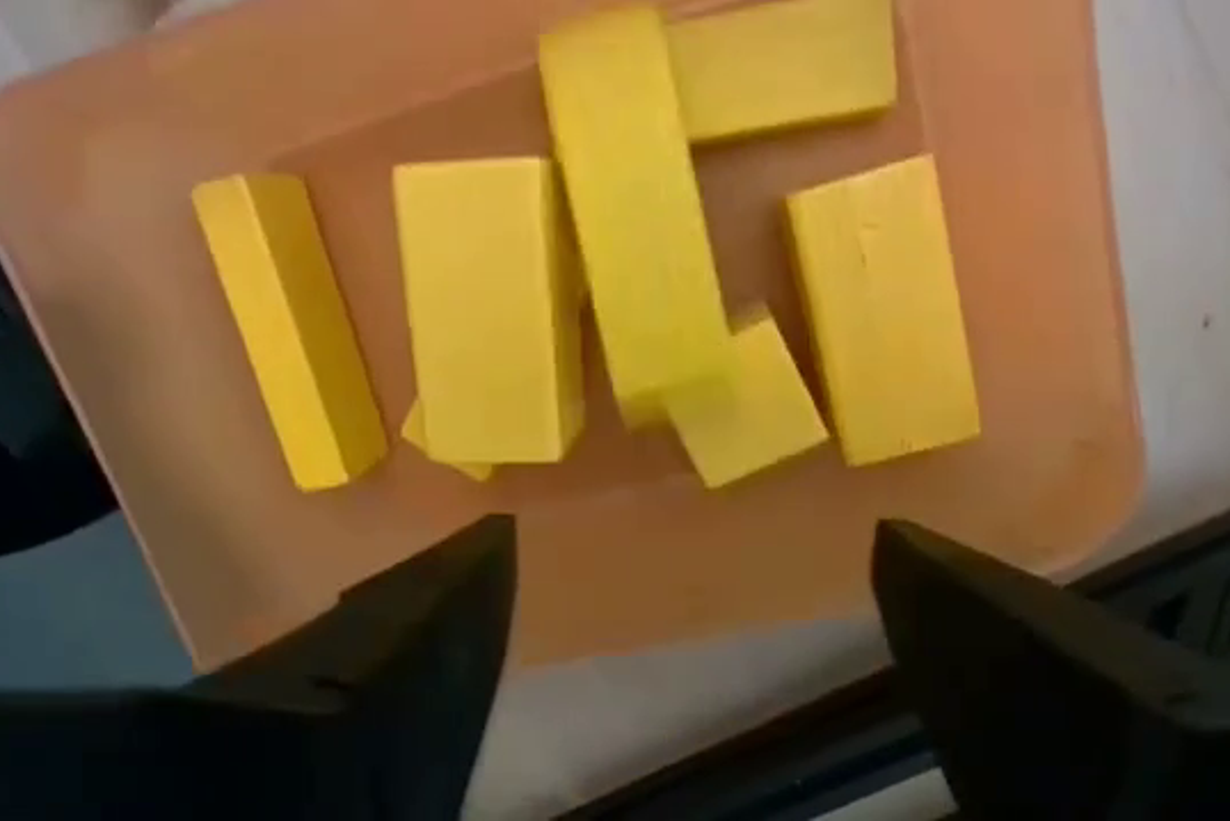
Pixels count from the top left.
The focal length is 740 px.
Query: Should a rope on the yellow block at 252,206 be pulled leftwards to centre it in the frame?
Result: No
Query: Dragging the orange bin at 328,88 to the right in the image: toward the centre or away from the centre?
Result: Toward the centre
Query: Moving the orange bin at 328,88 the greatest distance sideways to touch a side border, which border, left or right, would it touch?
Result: Right
